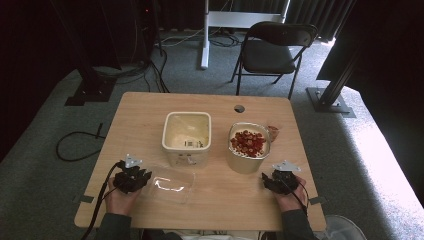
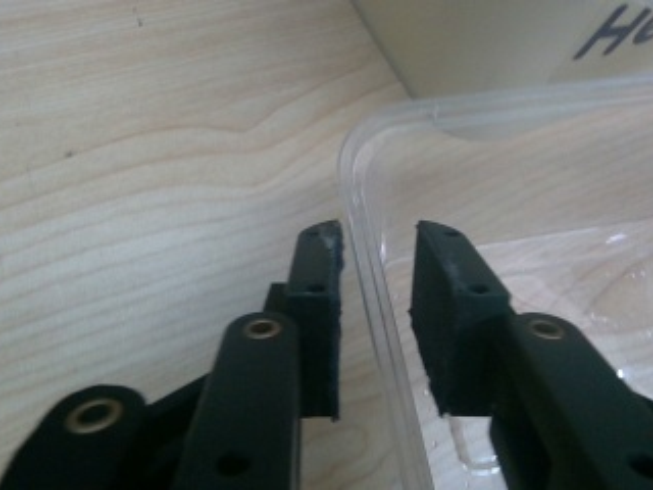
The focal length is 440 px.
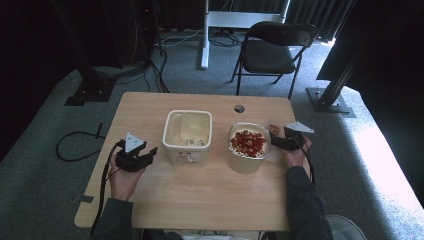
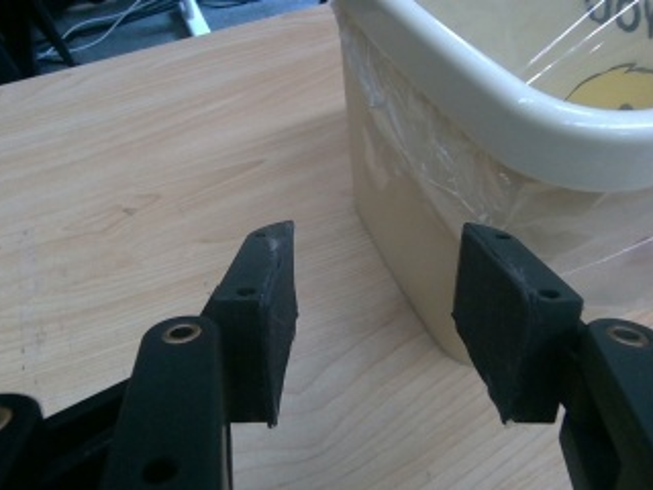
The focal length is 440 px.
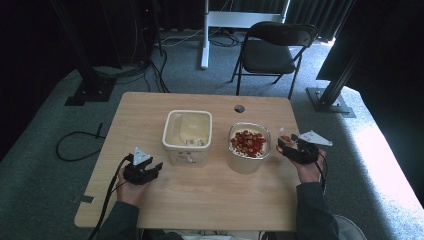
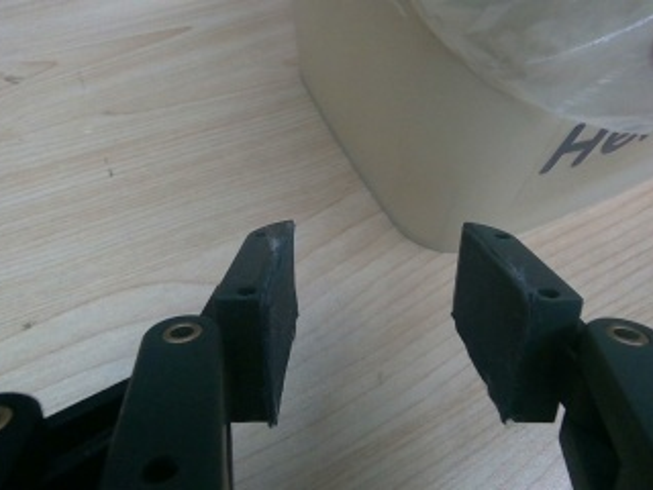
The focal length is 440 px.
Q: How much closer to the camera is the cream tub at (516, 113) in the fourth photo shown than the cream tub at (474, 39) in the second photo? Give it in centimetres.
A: 4.9
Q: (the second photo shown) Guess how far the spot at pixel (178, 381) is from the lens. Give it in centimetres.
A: 14.1
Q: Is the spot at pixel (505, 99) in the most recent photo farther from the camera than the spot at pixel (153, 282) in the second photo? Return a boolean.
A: false
